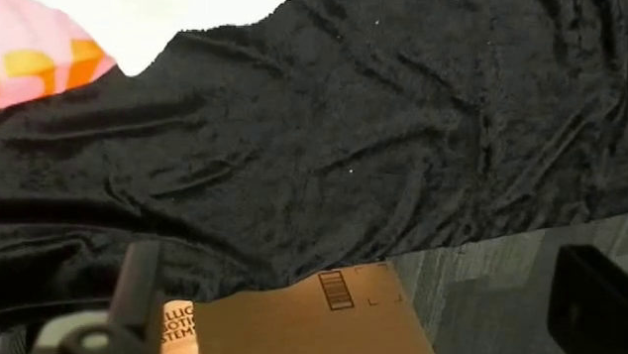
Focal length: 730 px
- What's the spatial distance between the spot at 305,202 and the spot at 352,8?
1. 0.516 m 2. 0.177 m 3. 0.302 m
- 2
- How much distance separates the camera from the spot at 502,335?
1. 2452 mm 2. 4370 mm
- 1
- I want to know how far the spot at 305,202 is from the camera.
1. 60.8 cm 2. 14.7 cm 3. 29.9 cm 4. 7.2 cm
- 1
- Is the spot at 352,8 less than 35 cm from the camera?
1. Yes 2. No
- 2
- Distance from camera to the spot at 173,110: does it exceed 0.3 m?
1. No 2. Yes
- 2
